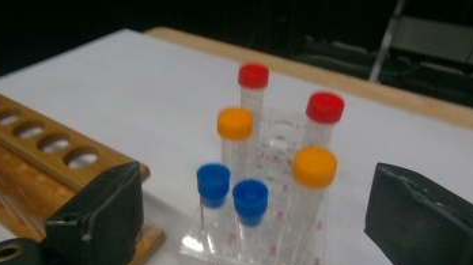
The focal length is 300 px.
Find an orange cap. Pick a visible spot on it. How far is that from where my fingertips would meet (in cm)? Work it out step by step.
Where the fingertips would meet: at (248, 180), depth ~ 11.2 cm
Orange cap: at (314, 166), depth ~ 14.1 cm
Ahead = object depth - fingertip depth = 14.1 - 11.2 = 2.9 cm
Right of the fingertips ~ 3.4 cm
Down from the fingertips ~ -0.5 cm
Distance = sqrt(ahead**2 + right**2 + down**2) = sqrt(2.9**2 + 3.4**2 + (-0.5)**2) = 4.5 cm
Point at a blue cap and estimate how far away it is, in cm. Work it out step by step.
Pixel: (250, 189)
Opposite edges: (250, 180), (250, 226)
Apparent size = 226 - 180 = 46 px
Real size ~ 2.1 cm
Distance = focal length * real size / apparent size = 300 * 2.1 / 46 = 13.7 cm
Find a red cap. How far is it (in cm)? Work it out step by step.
Pixel: (324, 110)
Opposite edges: (308, 102), (342, 113)
Apparent size = sqrt((342 - 308)**2 + (113 - 102)**2) = 36 px
Real size ~ 2.0 cm
Distance = focal length * real size / apparent size = 300 * 2.0 / 36 = 16.7 cm
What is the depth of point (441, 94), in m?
1.644
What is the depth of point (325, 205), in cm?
18.9
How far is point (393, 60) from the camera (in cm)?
190.0
